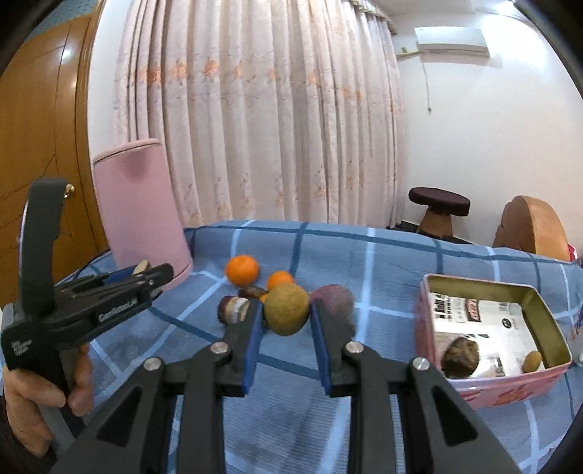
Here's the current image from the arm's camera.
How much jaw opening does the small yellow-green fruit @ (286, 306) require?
2.3 cm
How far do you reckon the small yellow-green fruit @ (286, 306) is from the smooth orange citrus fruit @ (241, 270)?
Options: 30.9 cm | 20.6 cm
20.6 cm
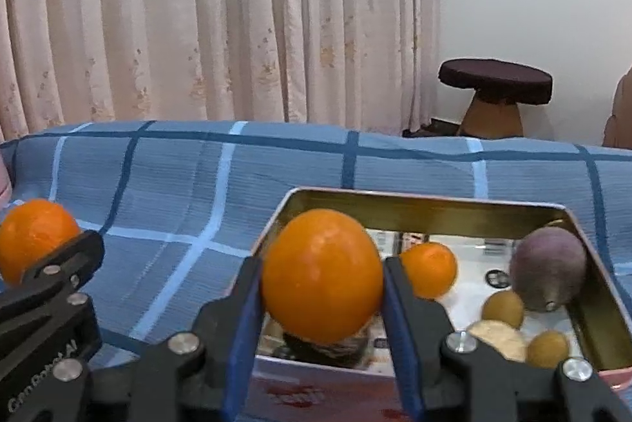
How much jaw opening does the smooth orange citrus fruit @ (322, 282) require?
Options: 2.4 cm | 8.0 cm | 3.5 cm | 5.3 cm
3.5 cm
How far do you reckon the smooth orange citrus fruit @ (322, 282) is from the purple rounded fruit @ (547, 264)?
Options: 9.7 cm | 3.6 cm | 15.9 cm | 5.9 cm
15.9 cm
